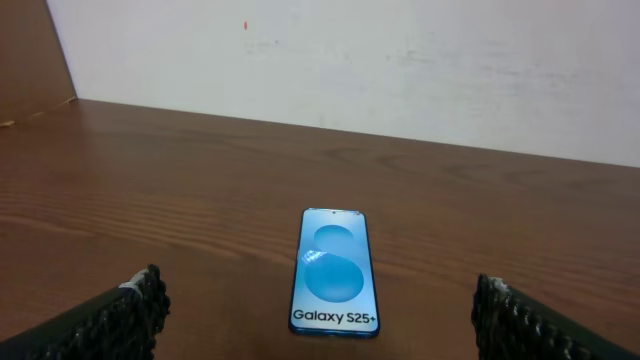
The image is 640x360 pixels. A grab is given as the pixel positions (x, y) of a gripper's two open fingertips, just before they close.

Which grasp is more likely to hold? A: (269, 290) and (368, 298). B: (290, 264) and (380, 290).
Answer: B

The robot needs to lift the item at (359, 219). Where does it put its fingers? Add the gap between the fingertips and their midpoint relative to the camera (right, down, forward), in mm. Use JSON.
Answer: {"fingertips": [[288, 261], [377, 267]], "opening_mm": 90, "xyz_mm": [11, 84, 328]}

